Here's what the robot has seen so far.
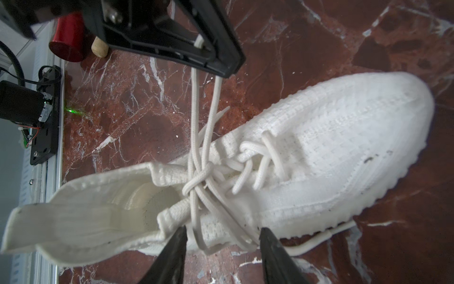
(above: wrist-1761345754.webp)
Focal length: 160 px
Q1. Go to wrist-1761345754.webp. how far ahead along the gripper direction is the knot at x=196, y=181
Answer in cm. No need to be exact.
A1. About 1 centimetre

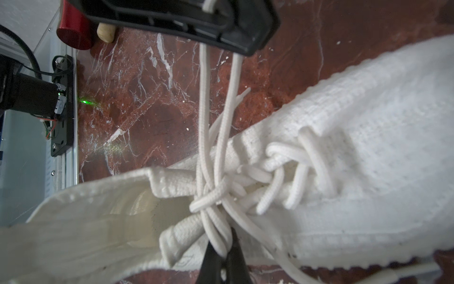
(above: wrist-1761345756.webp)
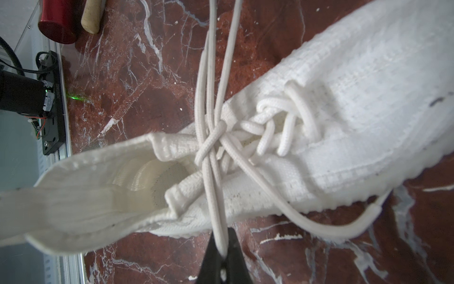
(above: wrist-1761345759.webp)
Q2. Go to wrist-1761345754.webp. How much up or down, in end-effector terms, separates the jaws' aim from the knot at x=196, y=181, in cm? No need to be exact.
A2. 3 centimetres up

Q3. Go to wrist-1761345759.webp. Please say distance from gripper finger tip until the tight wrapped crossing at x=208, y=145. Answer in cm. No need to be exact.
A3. About 5 centimetres

